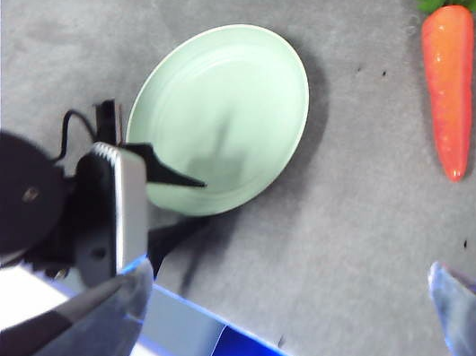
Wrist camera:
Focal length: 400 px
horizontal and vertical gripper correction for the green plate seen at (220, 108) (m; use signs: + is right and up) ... -0.076, +0.006
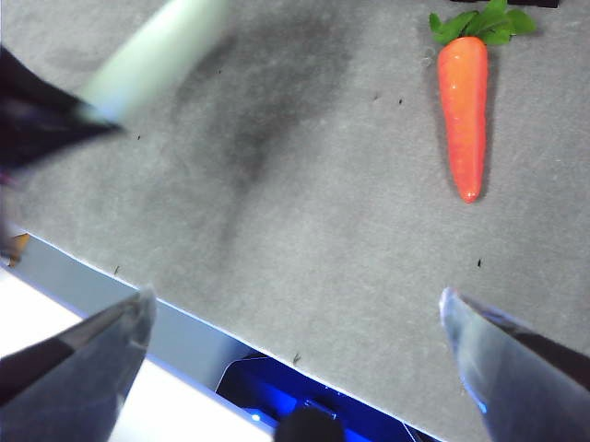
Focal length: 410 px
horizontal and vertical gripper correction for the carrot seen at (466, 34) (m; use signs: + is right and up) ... +0.140, +0.091
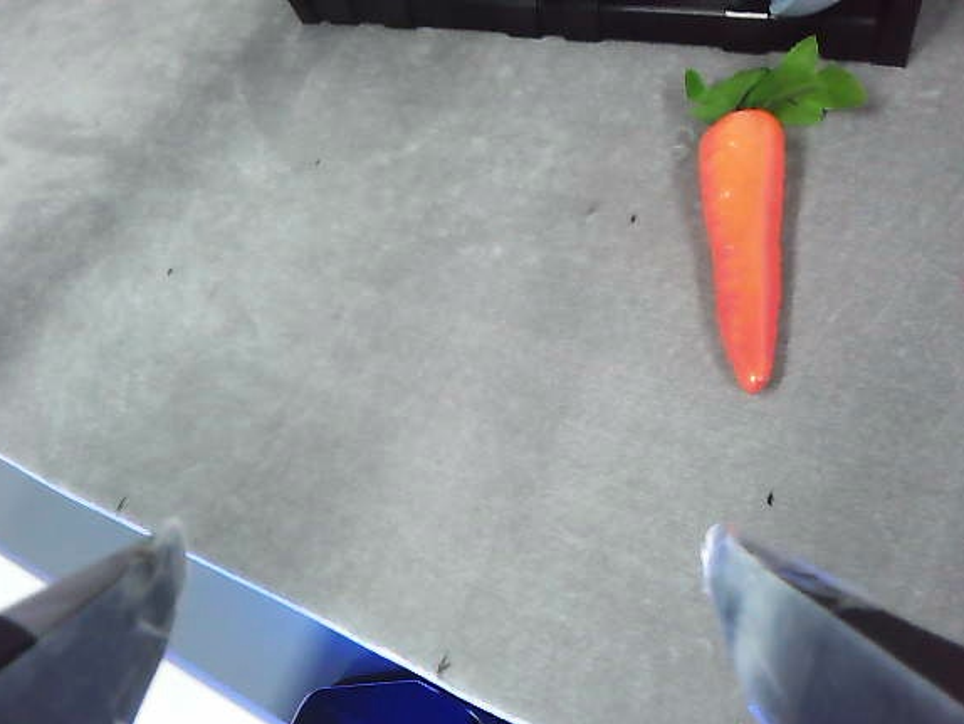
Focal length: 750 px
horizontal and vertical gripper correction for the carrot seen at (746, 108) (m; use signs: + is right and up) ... +0.146, +0.071
